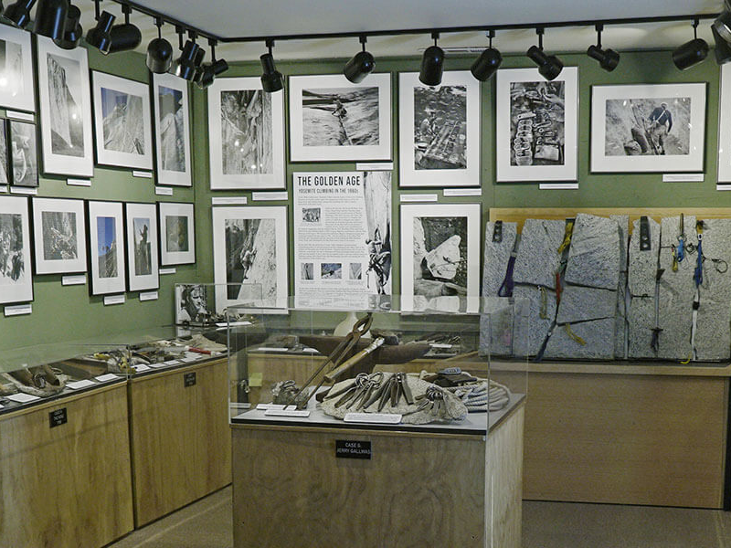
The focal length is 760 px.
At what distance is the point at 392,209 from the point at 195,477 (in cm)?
243

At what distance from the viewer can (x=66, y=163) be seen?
4.58 meters

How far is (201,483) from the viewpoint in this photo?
4.98m

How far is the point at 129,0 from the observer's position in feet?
13.1

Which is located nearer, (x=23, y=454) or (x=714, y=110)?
(x=23, y=454)

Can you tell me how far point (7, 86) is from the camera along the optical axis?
413cm

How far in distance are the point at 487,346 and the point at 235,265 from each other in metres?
3.38

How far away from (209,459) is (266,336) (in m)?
2.15

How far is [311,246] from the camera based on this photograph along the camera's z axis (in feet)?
19.3

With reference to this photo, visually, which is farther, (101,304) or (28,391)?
(101,304)

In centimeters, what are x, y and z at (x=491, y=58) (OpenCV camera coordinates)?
(79, -135, 478)

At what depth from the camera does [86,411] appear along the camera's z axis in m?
4.06

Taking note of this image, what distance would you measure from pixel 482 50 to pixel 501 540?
3.51 m

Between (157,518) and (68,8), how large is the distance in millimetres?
3002

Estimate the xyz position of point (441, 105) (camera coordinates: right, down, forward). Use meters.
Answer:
(0.57, -1.26, 5.68)

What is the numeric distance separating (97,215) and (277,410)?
7.62ft

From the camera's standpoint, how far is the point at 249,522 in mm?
3303

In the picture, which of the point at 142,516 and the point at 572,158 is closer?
the point at 142,516

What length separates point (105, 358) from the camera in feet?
14.0

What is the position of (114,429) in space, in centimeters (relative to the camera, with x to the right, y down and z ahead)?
(-143, 89, 426)

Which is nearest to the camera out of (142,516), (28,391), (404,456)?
(404,456)

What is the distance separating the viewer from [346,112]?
5.76m

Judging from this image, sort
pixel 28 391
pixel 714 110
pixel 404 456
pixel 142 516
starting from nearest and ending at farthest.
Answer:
pixel 404 456 < pixel 28 391 < pixel 142 516 < pixel 714 110
